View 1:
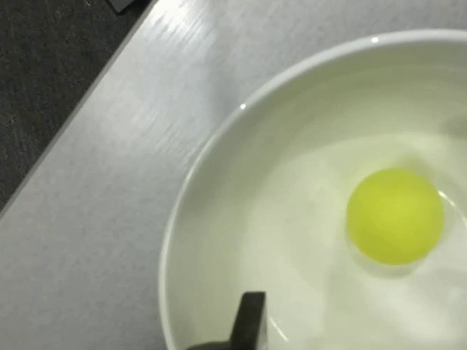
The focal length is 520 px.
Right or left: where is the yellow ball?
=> right
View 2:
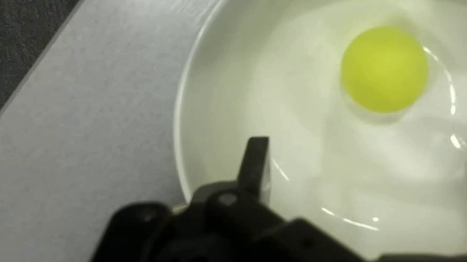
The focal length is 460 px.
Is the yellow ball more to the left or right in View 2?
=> right
